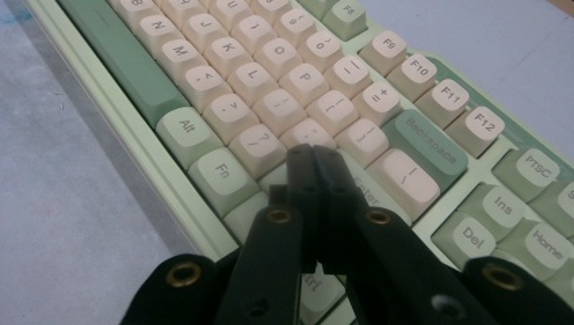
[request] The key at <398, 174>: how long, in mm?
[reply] 26mm
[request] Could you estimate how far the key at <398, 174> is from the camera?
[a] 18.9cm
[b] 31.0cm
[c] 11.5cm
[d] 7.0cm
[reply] c
